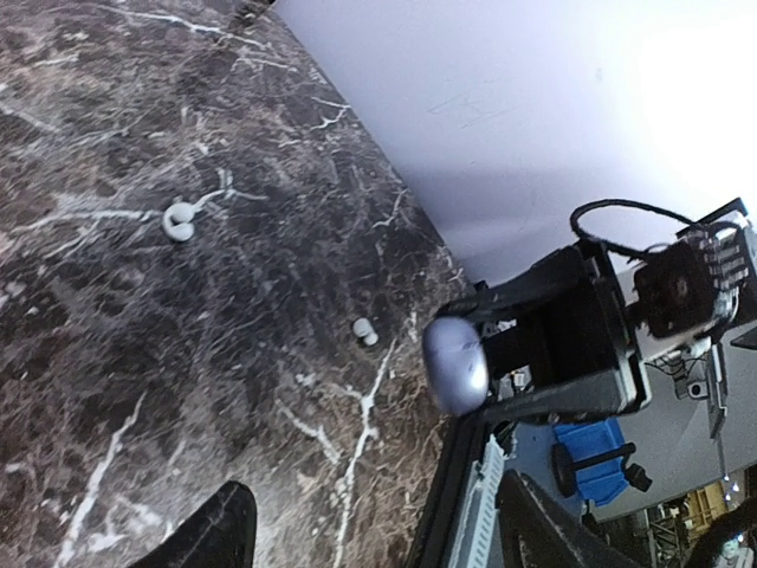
> Needed: the hand-frame displacement taking the fingertips to the earbud at pixel (178, 218). Report lengths in centimetres.
The fingertips will meet the earbud at pixel (178, 218) after a gripper-frame move of 13.8 centimeters to the left, 2.4 centimeters up and 19.5 centimeters forward.
